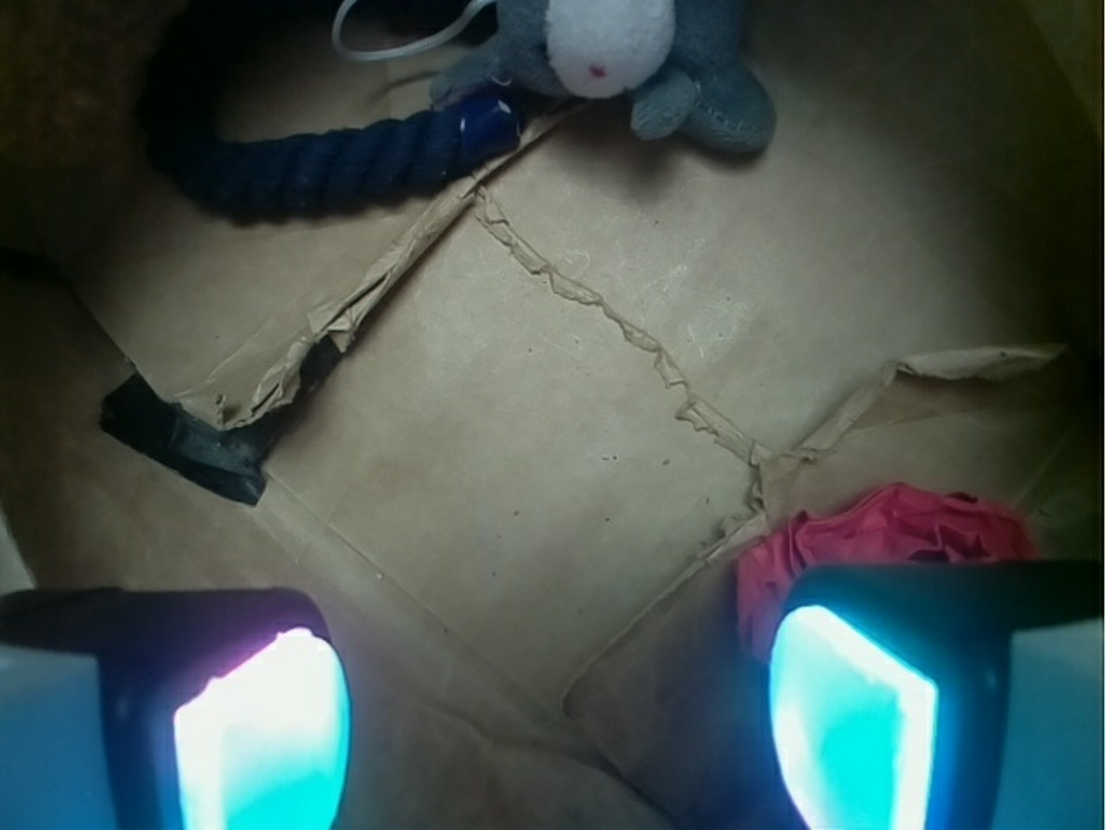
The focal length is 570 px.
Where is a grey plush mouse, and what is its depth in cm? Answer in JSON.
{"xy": [669, 52], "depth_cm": 10.9}
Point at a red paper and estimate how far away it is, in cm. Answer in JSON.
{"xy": [904, 523], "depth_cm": 11.9}
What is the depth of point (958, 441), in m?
0.13
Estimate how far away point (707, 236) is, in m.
0.14
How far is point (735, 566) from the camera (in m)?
0.13
